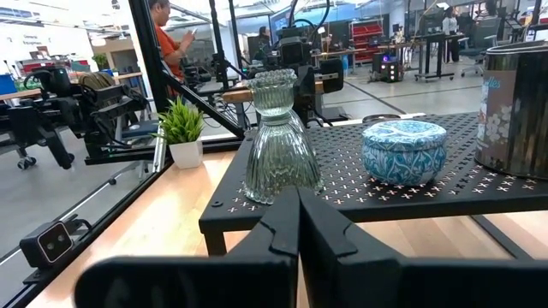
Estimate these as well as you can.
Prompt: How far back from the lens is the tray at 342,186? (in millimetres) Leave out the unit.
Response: 221

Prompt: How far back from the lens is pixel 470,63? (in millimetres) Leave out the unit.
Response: 3698

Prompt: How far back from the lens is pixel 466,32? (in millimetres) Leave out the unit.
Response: 3577

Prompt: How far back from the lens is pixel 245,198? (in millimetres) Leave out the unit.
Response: 224

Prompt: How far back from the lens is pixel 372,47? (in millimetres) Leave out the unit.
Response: 3765

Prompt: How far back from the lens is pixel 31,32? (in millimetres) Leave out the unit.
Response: 3182

